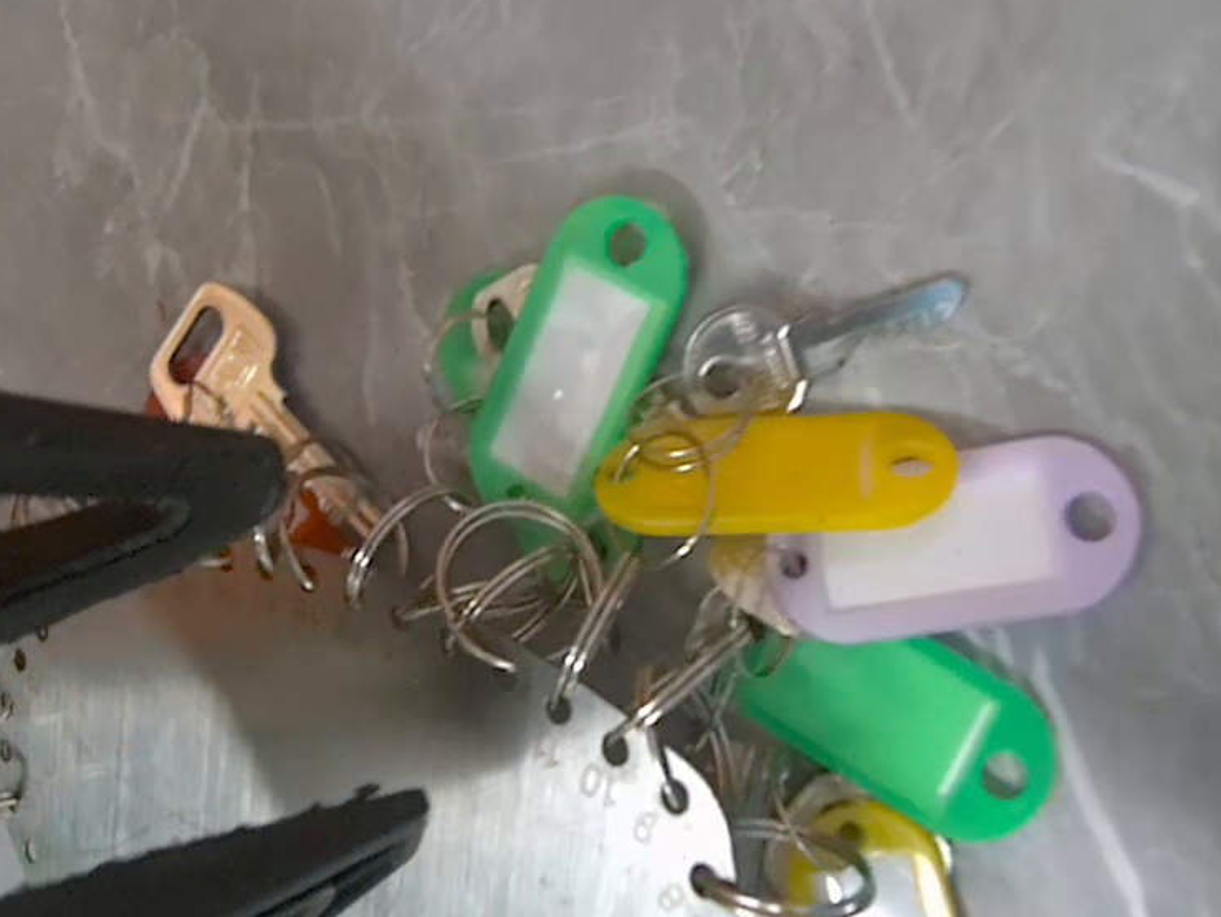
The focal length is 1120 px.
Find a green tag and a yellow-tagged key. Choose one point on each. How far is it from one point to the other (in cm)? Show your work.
Green tag: at (912, 722), depth ≈ 15.3 cm
Yellow-tagged key: at (723, 474), depth ≈ 15.5 cm
Difference in the image plane ≈ 4.1 cm
Depth difference = 15.5 - 15.3 = 0.2 cm
Straight-line distance = √(difference in the image plane² + depth difference²) = √(4.1² + 0.2²) = 4.1 cm
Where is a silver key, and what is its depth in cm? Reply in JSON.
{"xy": [756, 356], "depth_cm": 16.3}
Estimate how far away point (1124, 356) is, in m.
0.147
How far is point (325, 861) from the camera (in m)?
0.115
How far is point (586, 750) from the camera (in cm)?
16.7
